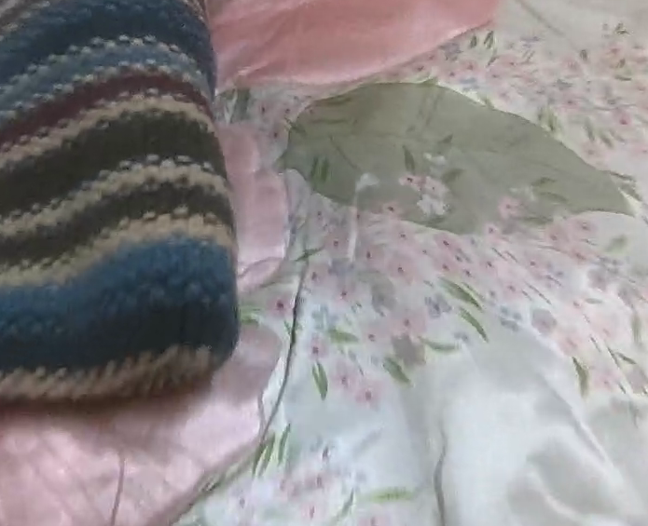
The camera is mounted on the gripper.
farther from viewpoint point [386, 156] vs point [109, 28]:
point [386, 156]
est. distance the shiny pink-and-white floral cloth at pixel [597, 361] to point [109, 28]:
7 inches
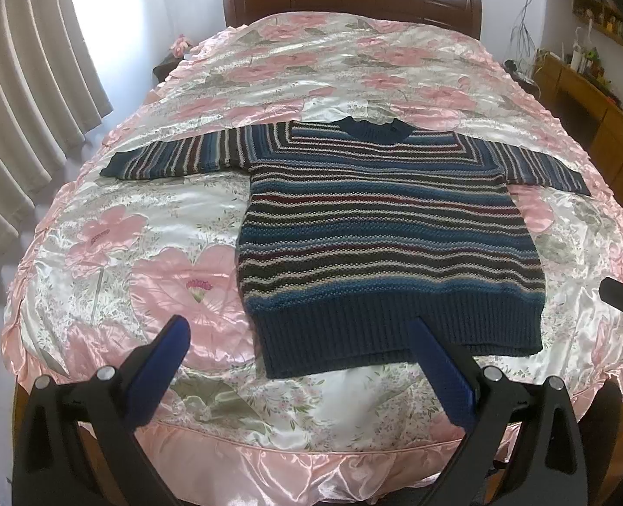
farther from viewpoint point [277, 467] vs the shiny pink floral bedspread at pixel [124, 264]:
the shiny pink floral bedspread at pixel [124, 264]
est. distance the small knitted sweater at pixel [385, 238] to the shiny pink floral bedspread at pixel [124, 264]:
16 inches
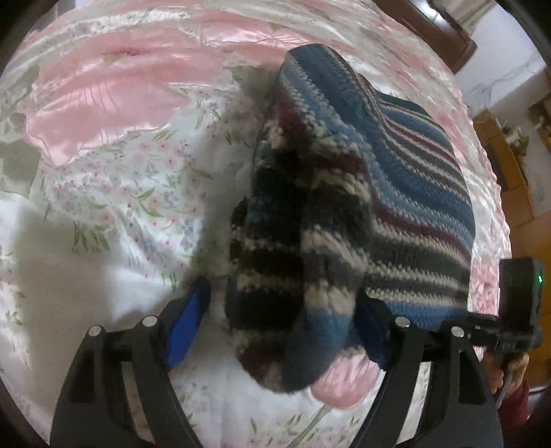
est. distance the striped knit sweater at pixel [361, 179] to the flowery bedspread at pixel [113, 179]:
5 inches
